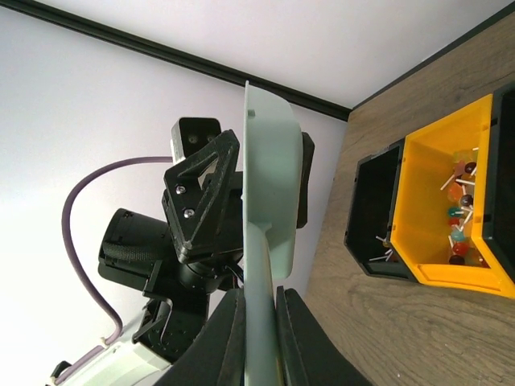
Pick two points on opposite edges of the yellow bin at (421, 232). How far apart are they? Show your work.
Physical size ~ 18.0 cm
Edges: (436, 121), (455, 287)
Size in the image = sqrt((455 - 436)**2 + (287 - 121)**2) = 167 px
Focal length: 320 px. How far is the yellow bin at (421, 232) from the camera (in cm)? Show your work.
Distance = focal length * physical size / size in the image = 320 * 18.0 / 167 = 34.5 cm
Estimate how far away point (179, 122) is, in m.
0.283
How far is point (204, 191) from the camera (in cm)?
23.1
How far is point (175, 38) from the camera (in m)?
0.755
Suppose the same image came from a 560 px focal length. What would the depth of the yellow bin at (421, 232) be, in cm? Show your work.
Distance = focal length * physical size / size in the image = 560 * 18.0 / 167 = 60.4 cm
